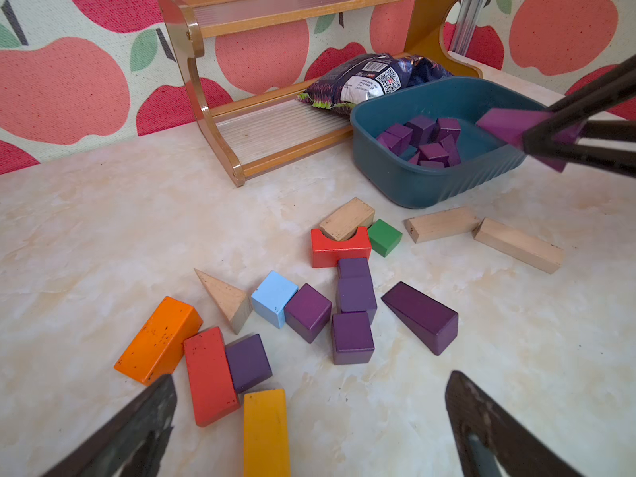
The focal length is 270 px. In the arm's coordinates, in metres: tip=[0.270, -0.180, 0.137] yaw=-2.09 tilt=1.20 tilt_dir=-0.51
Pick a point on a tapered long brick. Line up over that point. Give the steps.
Tapered long brick: pixel (421, 318)
Where the gripper would land: (310, 436)
Error right in the picture ≈ 0.096 m
Error up in the picture ≈ 0.074 m
Picture right, in the arm's axes = (cos(yaw), sin(yaw)) = (cos(-2.09), sin(-2.09)) = (-0.496, -0.868)
Picture up, in the arm's axes = (-sin(yaw), cos(yaw)) = (0.868, -0.496)
Move = error right × picture right + error up × picture up = 0.096 × (-0.496, -0.868) + 0.074 × (0.868, -0.496) = (0.017, -0.120) m
Target = tip + move = (0.270, -0.180) + (0.017, -0.120) = (0.287, -0.300) m
Distance to move = √(0.017² + (-0.120)²) = 0.121 m
Lined up to begin with (within 0.02 m)? 0.121 ≥ 0.02, so no
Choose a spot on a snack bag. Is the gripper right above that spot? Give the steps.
Snack bag: pixel (367, 78)
Where the gripper would land: (310, 436)
Error right in the picture ≈ 0.089 m
Error up in the picture ≈ 0.396 m
Picture right, in the arm's axes = (cos(yaw), sin(yaw)) = (cos(-2.09), sin(-2.09)) = (-0.496, -0.868)
Picture up, in the arm's axes = (-sin(yaw), cos(yaw)) = (0.868, -0.496)
Move = error right × picture right + error up × picture up = 0.089 × (-0.496, -0.868) + 0.396 × (0.868, -0.496) = (0.300, -0.274) m
Target = tip + move = (0.270, -0.180) + (0.300, -0.274) = (0.570, -0.454) m
Distance to move = √(0.300² + (-0.274)²) = 0.406 m
Lined up (within 0.02 m)? 0.406 ≥ 0.02, so no
